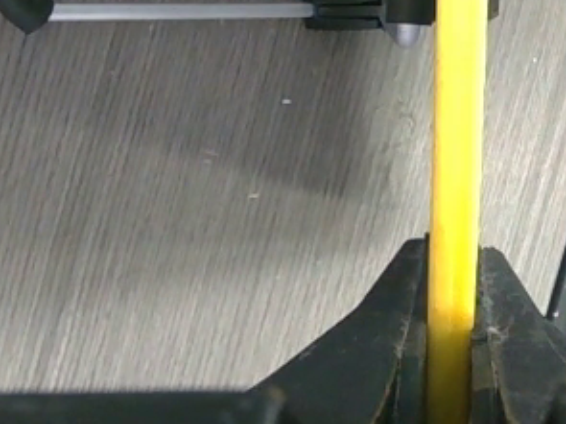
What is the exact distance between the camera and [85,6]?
253 mm

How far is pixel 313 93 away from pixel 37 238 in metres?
0.101

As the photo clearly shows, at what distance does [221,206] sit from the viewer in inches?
11.45

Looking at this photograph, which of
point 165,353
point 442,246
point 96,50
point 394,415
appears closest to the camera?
point 394,415

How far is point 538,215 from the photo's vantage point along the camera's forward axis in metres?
0.374

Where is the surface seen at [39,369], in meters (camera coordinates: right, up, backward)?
(-0.071, -0.047, -0.274)

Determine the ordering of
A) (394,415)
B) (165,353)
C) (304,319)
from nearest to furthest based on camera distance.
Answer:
(394,415) → (165,353) → (304,319)

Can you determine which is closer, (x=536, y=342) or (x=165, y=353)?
(x=536, y=342)

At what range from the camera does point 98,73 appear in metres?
0.260

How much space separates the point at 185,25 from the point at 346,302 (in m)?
0.124

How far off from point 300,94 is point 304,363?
0.691 feet

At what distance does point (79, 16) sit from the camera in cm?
25.3

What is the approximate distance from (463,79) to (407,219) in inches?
9.65

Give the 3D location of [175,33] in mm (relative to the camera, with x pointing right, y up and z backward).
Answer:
(-32, 56, -268)

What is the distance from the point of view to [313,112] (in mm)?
300

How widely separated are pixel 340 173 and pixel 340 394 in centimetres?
23.4

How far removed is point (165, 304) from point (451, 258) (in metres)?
0.200

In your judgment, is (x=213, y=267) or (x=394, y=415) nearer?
(x=394, y=415)

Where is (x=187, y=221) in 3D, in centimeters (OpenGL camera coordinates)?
(-3.0, -0.3, -28.6)

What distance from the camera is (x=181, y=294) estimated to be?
29.1 cm

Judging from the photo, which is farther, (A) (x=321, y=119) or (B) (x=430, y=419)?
(A) (x=321, y=119)

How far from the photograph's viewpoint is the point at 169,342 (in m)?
0.294

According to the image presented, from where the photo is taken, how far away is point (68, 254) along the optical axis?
0.883ft
